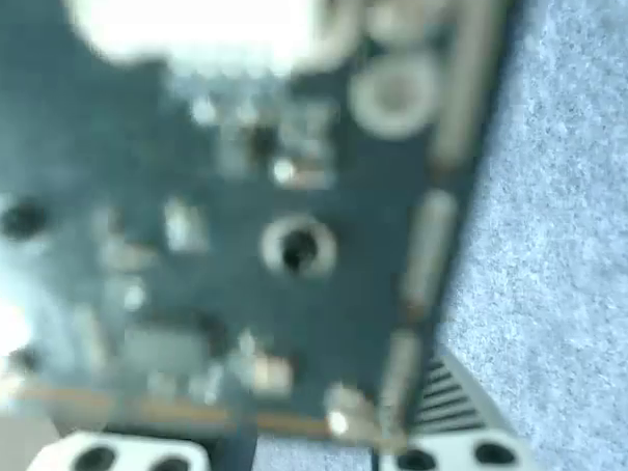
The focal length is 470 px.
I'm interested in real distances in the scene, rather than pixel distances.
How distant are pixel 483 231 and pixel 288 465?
9.01 inches

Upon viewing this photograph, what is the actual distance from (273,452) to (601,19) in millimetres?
324

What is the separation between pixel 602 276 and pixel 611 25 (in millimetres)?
102

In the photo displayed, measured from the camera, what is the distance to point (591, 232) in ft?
0.670

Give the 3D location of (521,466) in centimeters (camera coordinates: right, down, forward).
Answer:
(3.1, 3.5, 7.1)

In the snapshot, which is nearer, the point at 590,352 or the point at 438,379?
the point at 438,379

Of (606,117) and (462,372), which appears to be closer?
(462,372)

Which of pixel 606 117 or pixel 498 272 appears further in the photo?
pixel 498 272

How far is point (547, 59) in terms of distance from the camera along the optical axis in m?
0.192

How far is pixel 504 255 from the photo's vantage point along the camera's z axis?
0.223m

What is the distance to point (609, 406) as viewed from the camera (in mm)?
226

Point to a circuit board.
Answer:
(244, 228)

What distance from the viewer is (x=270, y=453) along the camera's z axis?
0.346m

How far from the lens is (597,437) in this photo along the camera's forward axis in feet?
0.766

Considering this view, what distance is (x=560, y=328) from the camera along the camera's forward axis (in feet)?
0.734

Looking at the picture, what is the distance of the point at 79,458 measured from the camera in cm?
7.3

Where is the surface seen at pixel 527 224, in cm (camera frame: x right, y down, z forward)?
(9.6, -0.5, 21.4)
